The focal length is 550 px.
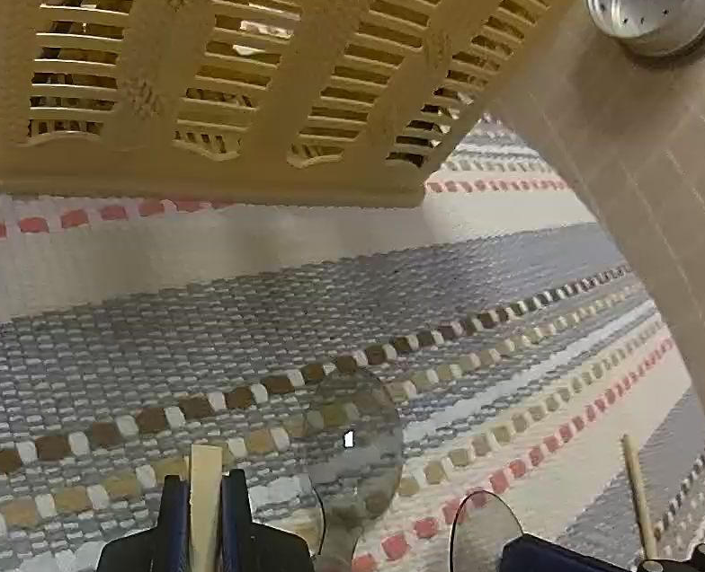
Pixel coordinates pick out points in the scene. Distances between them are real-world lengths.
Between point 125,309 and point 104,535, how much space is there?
6.5 centimetres

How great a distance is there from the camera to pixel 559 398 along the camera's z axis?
0.227 meters

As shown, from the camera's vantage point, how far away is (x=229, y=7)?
0.131 meters

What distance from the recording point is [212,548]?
115 mm

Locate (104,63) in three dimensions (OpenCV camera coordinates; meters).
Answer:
(-0.063, -0.063, 0.131)

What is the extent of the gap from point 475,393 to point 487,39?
127 mm

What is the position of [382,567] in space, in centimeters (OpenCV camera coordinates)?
(1.2, 7.7, 14.1)

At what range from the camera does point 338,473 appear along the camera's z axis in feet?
0.495

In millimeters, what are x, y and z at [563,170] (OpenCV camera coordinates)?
(365, -200, 883)

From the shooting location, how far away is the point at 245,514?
10.0 centimetres

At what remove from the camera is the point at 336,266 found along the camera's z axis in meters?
0.200

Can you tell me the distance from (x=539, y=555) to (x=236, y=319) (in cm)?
11.9

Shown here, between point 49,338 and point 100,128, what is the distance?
0.066m

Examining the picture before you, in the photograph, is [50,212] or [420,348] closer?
[50,212]

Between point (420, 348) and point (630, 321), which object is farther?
point (630, 321)

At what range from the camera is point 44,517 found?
10.3 centimetres

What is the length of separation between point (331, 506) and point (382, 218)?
0.412 feet

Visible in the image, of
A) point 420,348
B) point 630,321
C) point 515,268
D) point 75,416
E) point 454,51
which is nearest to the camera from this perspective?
point 75,416

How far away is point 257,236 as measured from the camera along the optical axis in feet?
0.621

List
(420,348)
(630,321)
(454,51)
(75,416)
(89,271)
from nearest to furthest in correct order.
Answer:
(75,416) → (89,271) → (454,51) → (420,348) → (630,321)

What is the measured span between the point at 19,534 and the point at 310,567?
0.224ft

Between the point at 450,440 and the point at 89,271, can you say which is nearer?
the point at 89,271

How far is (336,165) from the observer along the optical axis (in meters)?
0.205
